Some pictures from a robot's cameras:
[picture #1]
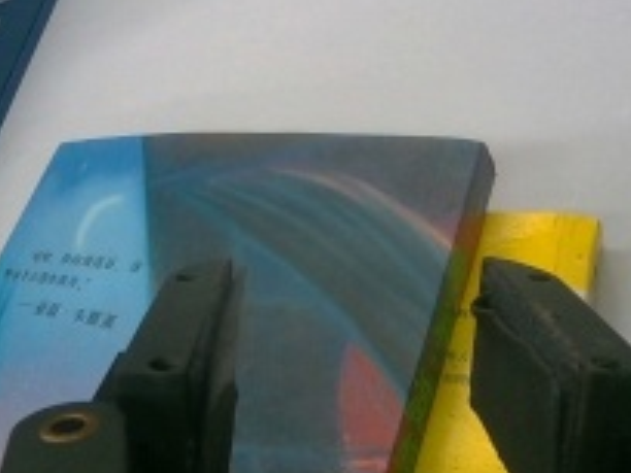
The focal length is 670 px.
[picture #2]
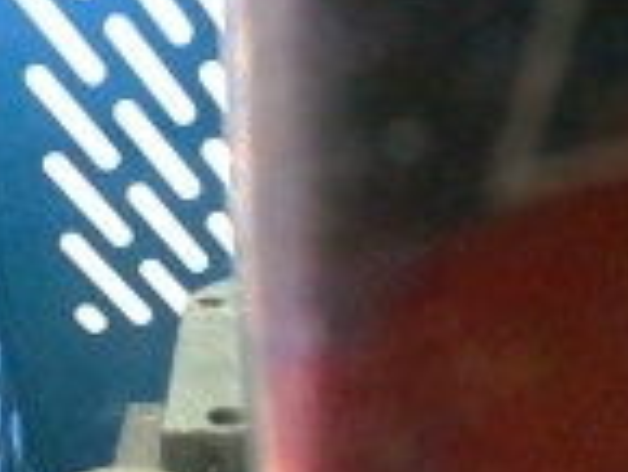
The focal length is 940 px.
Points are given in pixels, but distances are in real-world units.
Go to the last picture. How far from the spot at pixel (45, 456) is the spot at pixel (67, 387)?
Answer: About 0.9 inches
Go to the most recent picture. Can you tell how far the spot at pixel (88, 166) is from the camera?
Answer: About 7.9 inches
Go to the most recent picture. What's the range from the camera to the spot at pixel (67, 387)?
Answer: About 8.8 inches
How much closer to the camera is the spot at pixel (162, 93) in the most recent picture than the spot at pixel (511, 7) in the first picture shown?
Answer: 1.5 inches
